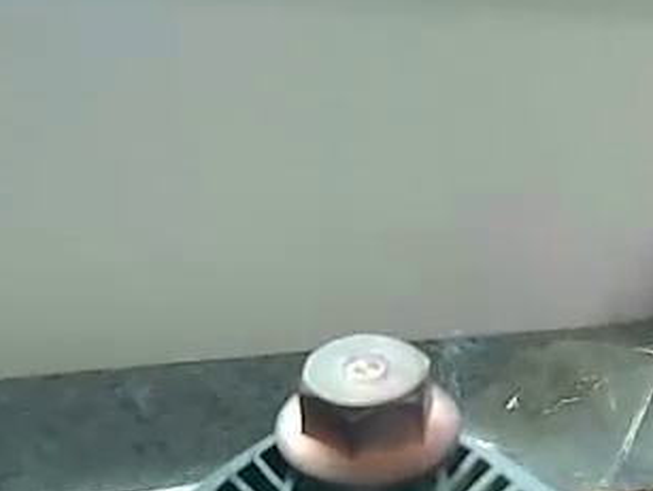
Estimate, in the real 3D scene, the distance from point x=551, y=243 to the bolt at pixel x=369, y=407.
505 millimeters
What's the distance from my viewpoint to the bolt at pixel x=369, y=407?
107 millimeters
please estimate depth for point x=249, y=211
512 millimeters
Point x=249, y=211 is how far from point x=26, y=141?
116 millimeters
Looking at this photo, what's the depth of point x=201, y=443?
472 millimeters
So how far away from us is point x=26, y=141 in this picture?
458 millimeters
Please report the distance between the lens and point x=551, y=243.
593 millimeters
